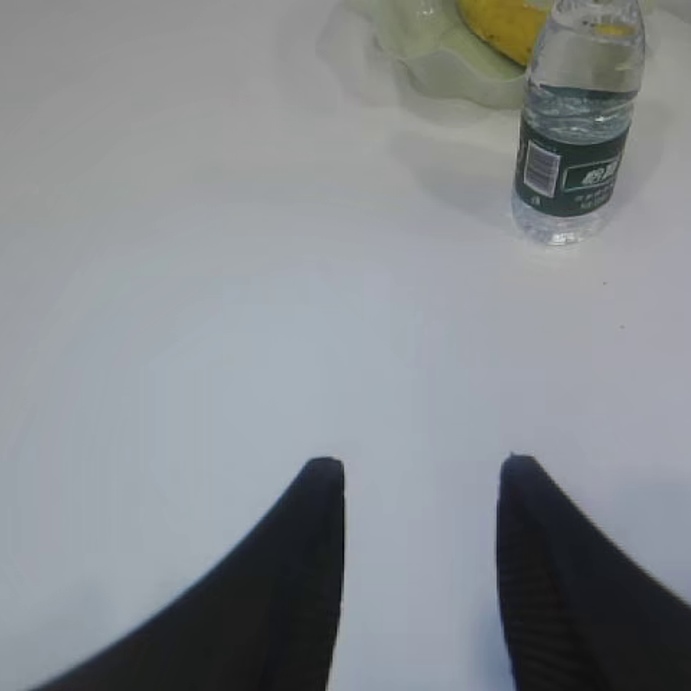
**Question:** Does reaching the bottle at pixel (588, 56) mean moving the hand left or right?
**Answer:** right

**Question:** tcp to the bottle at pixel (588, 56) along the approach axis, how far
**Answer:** about 0.265 m

